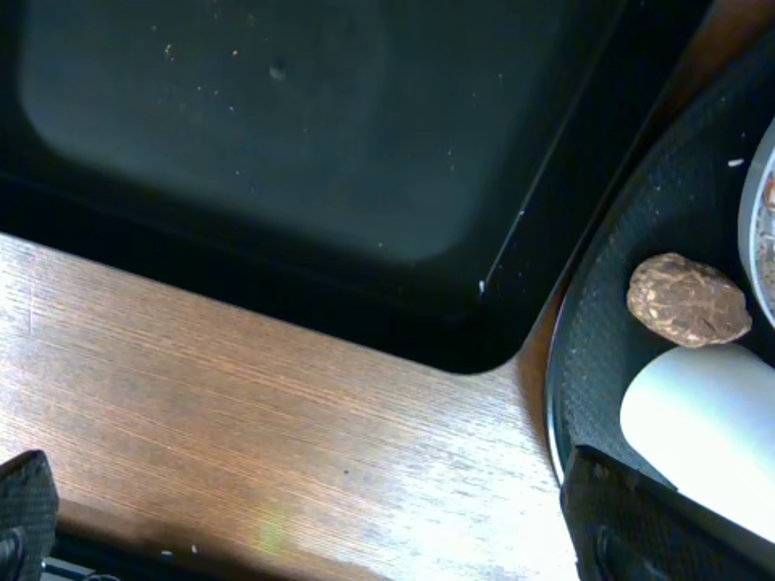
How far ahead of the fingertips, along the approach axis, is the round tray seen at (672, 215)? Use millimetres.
That'd be 160 mm.
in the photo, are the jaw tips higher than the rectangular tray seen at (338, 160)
No.
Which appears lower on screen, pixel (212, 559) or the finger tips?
In the 2D image, pixel (212, 559) appears lower than the finger tips.
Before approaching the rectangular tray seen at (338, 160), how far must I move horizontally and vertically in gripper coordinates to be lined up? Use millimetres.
To line the gripper up with the rectangular tray seen at (338, 160) in its own frame, it should move 12 mm right and 22 mm up.
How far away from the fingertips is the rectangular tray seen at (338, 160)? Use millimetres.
About 167 mm from the rectangular tray seen at (338, 160).
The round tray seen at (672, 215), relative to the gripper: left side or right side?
Right, I think.
